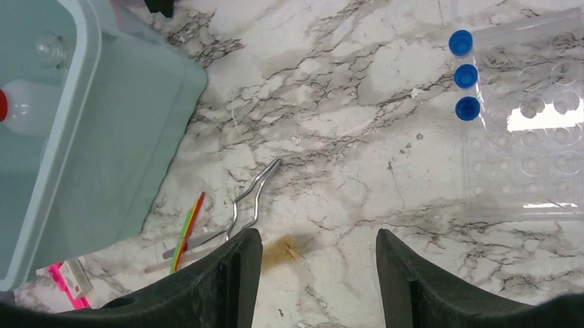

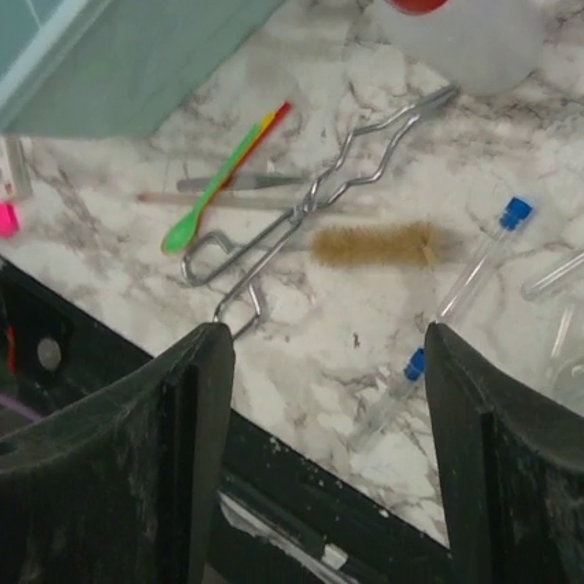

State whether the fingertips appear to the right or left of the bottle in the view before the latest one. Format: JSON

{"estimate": "right"}

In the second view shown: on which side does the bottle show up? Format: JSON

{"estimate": "right"}

